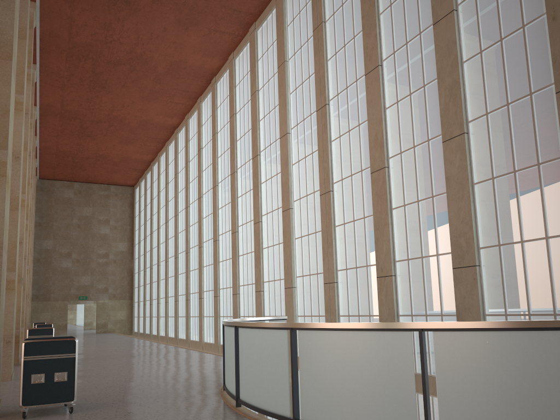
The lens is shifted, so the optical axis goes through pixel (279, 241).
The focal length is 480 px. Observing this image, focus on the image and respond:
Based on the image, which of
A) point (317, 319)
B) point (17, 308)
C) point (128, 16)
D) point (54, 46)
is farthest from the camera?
point (54, 46)

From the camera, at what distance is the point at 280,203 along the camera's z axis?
2276 cm

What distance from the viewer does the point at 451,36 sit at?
1324cm

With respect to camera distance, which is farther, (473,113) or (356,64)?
(356,64)

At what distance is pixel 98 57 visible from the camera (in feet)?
95.4

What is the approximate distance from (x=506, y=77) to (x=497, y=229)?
3.71 m

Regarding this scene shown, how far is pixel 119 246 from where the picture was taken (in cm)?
5707

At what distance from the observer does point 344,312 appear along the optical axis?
57.9 ft

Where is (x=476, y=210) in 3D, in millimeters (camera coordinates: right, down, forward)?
(5046, -793, 12421)

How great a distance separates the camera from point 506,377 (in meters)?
5.81

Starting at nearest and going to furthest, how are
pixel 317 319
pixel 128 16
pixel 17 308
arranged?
1. pixel 317 319
2. pixel 17 308
3. pixel 128 16

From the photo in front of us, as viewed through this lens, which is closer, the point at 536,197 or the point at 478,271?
the point at 536,197

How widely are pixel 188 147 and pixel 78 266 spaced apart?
84.1ft

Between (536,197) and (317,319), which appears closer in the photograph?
(536,197)

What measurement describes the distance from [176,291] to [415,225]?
90.9 feet

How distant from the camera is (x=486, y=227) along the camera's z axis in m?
12.1

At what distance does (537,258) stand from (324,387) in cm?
644

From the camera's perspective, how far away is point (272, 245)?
76.5ft

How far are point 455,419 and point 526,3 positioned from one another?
10.1 m

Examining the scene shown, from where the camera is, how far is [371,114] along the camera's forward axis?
16362 mm

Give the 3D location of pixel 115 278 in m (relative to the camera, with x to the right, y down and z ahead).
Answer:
(-19.14, 4.24, 56.38)

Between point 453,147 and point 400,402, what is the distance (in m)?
8.59

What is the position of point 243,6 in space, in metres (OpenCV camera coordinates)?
(-1.85, -11.97, 24.66)
